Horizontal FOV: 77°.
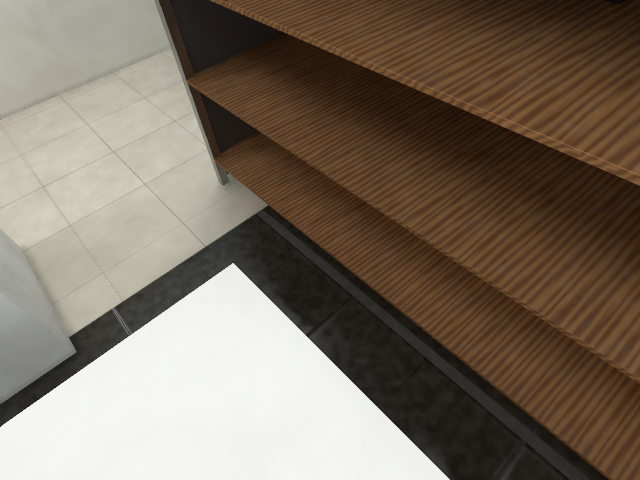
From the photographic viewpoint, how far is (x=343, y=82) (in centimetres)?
187.7

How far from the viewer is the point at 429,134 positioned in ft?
5.18

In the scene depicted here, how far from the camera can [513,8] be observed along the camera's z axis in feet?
3.75

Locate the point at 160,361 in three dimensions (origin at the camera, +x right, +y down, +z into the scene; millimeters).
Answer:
(-392, 298, 985)

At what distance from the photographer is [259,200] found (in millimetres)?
2438

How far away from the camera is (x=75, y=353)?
6.169 feet

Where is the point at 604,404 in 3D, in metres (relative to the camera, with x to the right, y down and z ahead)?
(0.970, 0.561, 1.366)

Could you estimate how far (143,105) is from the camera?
3246 mm

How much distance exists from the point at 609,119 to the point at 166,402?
1.11 meters

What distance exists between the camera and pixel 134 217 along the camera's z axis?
2424 mm

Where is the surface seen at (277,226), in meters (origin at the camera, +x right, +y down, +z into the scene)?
(-0.243, -0.077, 2.294)

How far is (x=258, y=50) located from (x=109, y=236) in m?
1.35

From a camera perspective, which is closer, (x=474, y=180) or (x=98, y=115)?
(x=474, y=180)

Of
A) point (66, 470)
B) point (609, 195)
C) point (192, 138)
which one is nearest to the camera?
point (66, 470)

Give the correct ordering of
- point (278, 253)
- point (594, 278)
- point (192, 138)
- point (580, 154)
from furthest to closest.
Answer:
point (192, 138) > point (278, 253) > point (594, 278) > point (580, 154)

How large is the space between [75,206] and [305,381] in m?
2.26

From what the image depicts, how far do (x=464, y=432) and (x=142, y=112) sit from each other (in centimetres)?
309.9

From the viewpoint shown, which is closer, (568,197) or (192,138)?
(568,197)

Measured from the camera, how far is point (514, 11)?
3.712ft

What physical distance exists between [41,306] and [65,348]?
9.22 inches

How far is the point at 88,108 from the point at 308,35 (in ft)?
9.47

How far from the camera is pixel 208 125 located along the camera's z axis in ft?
7.33

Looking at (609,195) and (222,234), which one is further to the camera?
(222,234)
